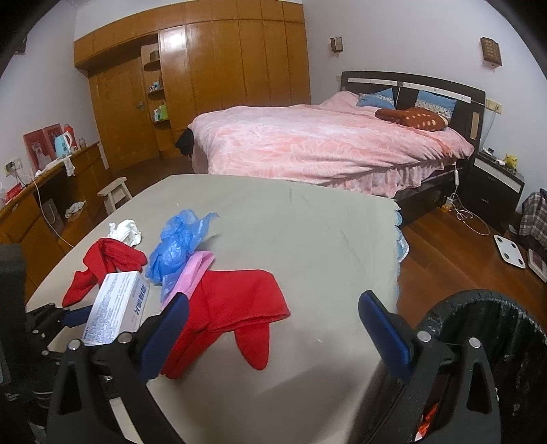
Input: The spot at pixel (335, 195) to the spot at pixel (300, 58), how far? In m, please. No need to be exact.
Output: My estimate is 3.6 m.
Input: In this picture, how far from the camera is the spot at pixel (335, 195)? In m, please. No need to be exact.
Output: 0.4 m from the camera.
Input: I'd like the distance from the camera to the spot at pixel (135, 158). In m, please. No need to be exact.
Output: I'd estimate 2.8 m.
